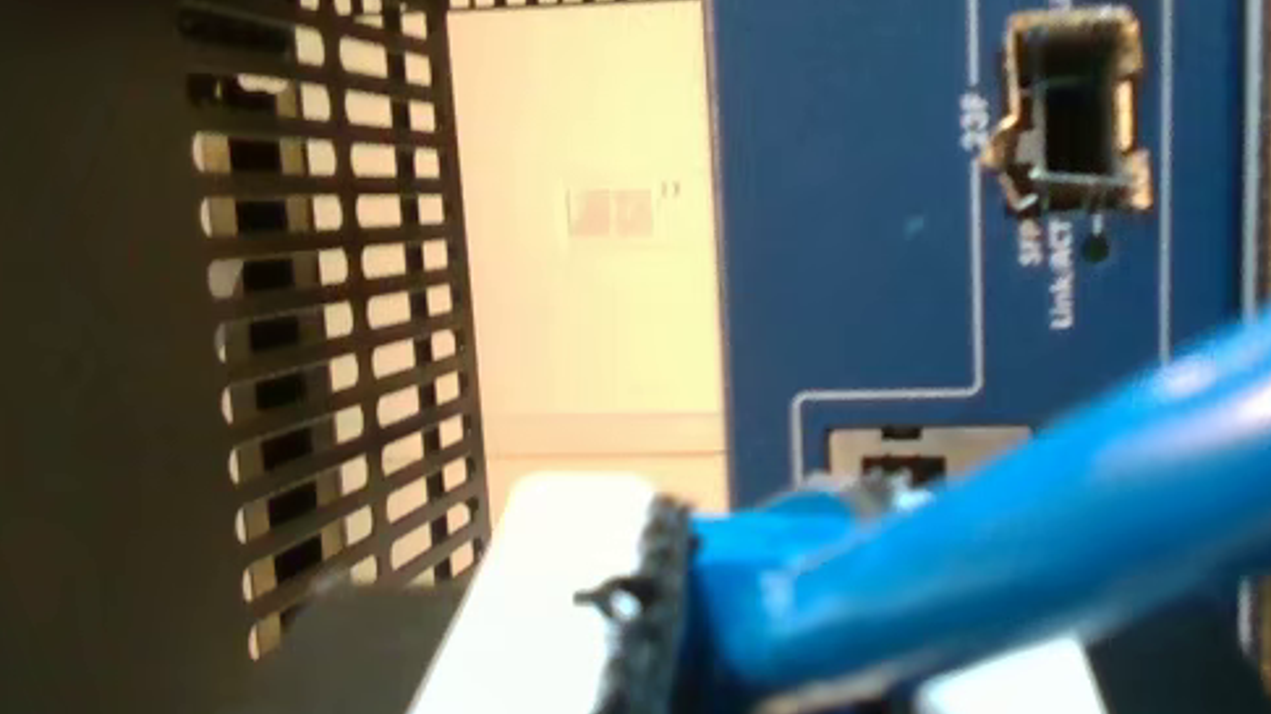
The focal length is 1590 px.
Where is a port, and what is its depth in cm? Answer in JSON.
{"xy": [1063, 153], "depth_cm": 13.0}
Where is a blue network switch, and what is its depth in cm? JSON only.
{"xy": [911, 291], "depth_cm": 13.4}
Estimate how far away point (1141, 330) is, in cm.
13.3
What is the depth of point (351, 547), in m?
0.434
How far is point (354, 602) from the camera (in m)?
0.094
